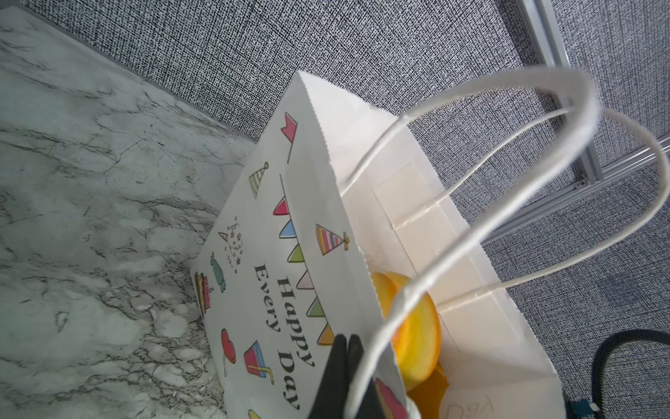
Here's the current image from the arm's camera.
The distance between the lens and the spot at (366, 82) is 44.6 cm.
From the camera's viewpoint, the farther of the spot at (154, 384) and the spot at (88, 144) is the spot at (88, 144).
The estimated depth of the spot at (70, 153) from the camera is 25.6 cm.
